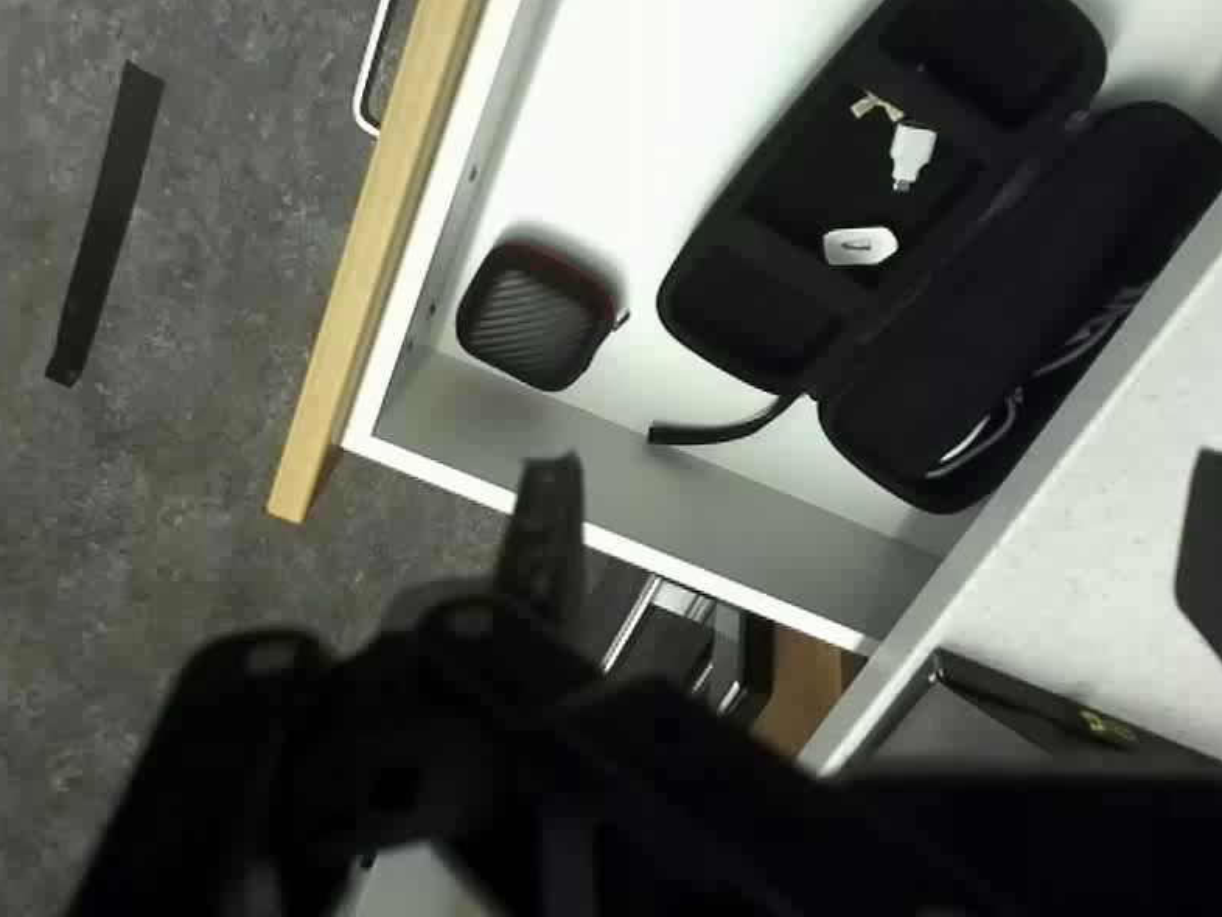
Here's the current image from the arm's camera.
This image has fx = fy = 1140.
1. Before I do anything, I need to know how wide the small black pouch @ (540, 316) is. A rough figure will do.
About 0.07 m
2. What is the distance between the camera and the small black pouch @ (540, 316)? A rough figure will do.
About 0.60 m
